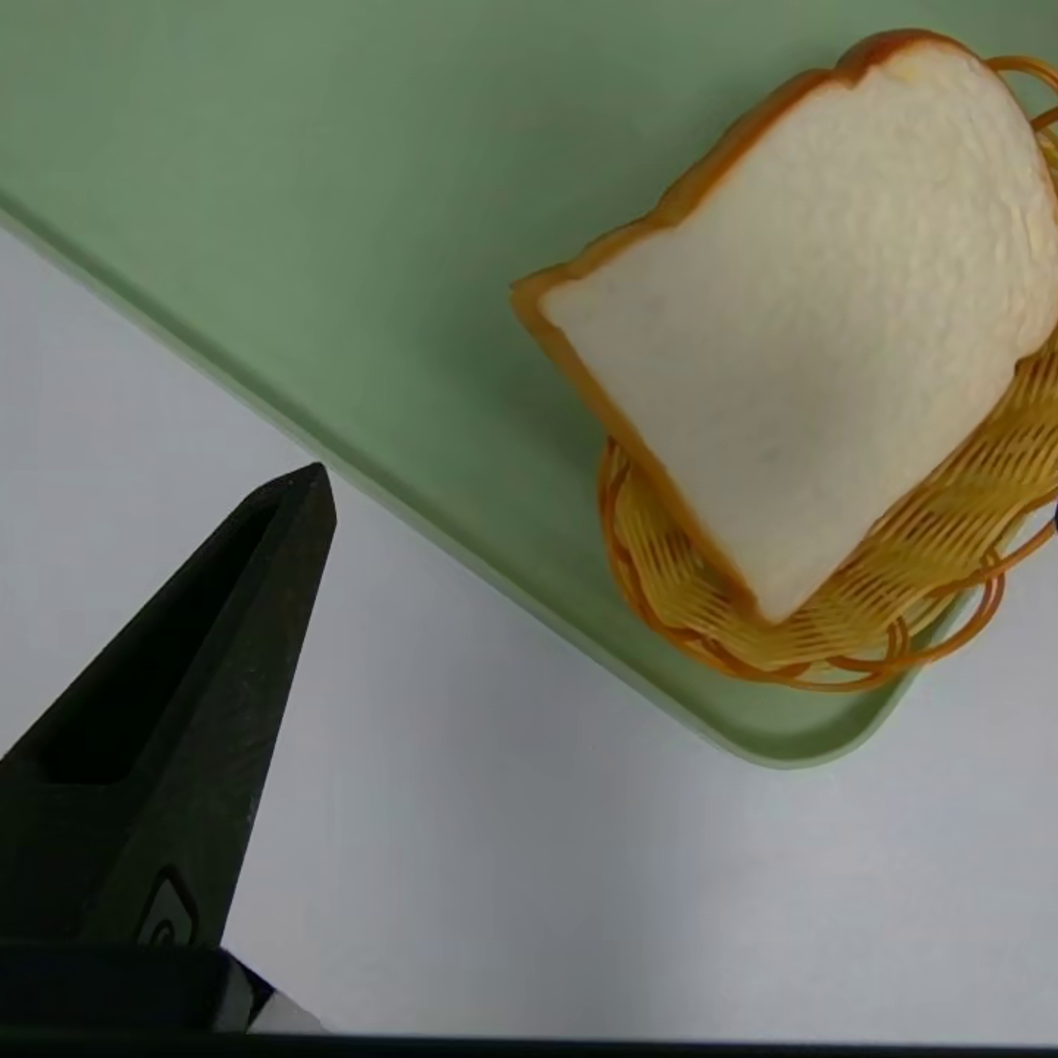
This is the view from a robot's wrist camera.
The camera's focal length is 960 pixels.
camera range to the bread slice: 0.228 metres
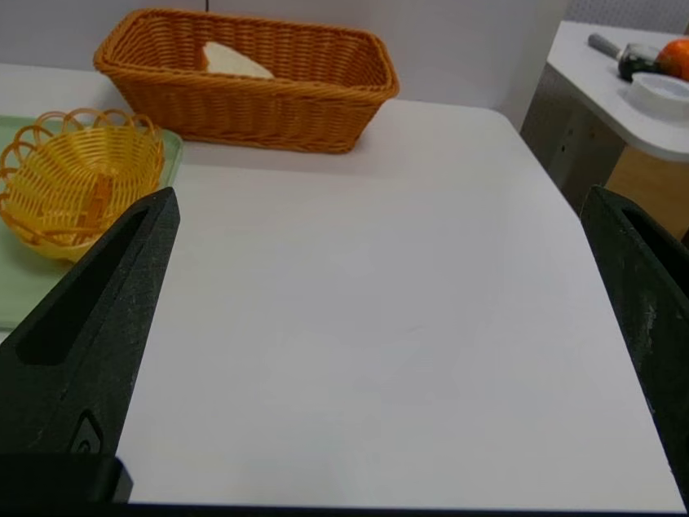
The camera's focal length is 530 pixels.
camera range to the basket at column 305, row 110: 0.510 metres
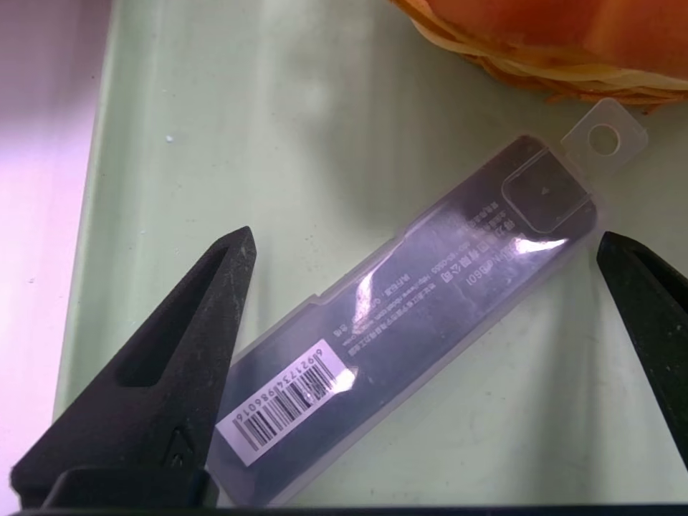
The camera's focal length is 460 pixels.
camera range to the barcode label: 0.116 metres
